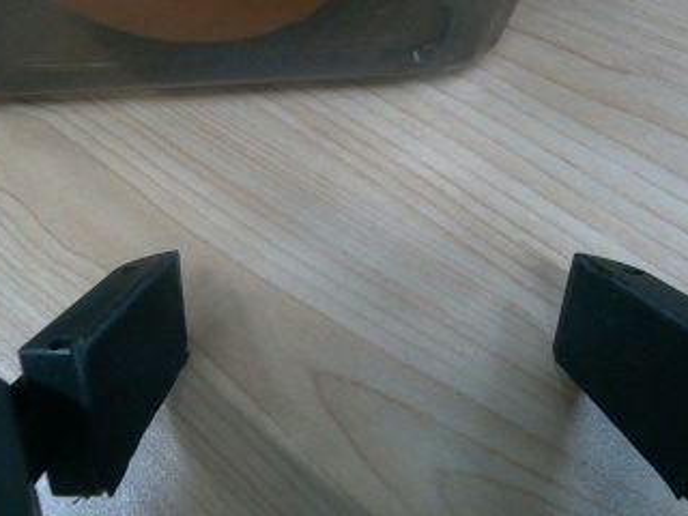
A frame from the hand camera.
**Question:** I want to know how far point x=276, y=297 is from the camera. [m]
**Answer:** 0.106

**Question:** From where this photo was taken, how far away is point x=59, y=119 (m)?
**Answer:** 0.130

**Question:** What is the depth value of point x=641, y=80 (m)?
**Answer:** 0.142

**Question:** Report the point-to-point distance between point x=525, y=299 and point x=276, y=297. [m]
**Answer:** 0.057

